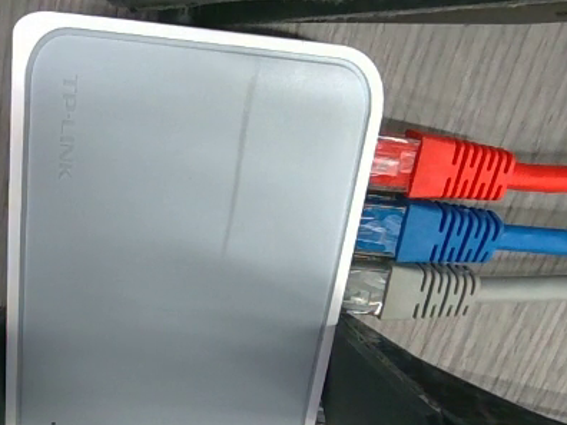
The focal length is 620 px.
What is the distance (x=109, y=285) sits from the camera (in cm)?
12.1

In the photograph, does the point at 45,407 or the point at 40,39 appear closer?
the point at 40,39

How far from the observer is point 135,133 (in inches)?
4.49

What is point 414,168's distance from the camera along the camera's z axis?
13.6 cm

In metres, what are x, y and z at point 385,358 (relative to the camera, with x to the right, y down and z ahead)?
(0.017, 0.025, 0.110)

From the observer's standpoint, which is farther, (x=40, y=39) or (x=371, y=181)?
(x=371, y=181)

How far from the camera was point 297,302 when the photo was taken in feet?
0.427

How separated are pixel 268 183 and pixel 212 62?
2.5cm

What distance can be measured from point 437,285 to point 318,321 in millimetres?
29

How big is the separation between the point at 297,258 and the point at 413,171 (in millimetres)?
31

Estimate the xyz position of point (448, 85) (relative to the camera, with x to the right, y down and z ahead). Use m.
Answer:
(0.036, -0.028, 0.148)

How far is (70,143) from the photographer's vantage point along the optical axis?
112 mm

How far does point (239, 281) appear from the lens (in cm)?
12.6

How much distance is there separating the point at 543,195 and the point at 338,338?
65mm

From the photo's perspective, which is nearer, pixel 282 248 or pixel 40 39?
pixel 40 39

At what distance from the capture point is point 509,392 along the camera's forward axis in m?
0.177

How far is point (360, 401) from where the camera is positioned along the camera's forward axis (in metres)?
0.116

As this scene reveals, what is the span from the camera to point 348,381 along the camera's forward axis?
0.123 meters

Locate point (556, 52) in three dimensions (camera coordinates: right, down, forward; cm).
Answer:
(5.9, -3.5, 15.1)

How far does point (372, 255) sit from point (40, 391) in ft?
0.257

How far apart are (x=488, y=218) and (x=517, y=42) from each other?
0.129ft
